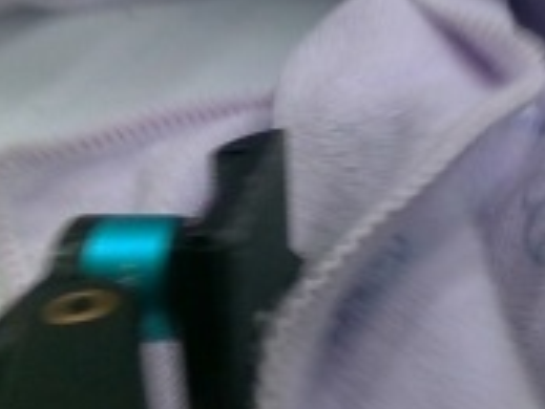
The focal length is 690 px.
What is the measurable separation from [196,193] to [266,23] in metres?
0.07

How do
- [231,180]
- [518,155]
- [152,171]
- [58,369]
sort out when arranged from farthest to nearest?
1. [152,171]
2. [518,155]
3. [231,180]
4. [58,369]

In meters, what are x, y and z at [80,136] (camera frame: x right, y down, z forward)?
(-0.042, -0.015, 0.159)

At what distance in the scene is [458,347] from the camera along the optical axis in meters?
0.09

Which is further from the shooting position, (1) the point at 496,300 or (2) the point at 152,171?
(2) the point at 152,171

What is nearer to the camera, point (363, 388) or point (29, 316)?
point (29, 316)

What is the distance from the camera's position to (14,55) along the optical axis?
0.18 metres

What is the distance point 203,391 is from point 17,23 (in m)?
0.14

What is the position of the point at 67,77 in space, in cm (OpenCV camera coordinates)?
(-5.0, -3.2, 17.5)

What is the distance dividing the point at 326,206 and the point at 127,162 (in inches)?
2.68

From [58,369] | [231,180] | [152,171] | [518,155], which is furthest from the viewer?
[152,171]

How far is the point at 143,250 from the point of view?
76mm

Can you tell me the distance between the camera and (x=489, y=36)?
0.388ft

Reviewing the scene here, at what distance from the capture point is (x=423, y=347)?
0.09 meters

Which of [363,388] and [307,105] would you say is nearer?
[363,388]

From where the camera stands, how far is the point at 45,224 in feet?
0.48

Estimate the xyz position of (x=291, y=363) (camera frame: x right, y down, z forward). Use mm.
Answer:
(3, 19, 85)

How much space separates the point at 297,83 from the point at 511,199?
0.140 ft

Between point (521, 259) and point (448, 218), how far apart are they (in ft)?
0.05

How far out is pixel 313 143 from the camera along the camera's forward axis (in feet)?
0.36

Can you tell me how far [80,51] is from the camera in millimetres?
179

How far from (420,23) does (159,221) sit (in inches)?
2.77

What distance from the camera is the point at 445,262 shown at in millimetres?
95
